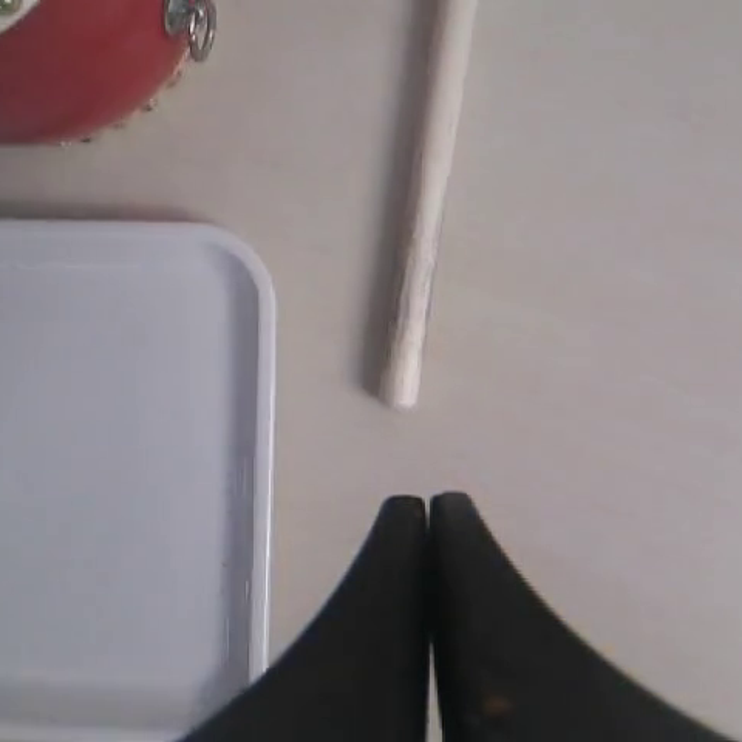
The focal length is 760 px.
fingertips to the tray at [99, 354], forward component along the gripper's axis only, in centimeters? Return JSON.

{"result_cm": 17.9}

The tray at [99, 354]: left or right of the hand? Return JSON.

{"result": "left"}

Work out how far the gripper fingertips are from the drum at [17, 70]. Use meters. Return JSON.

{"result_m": 0.191}

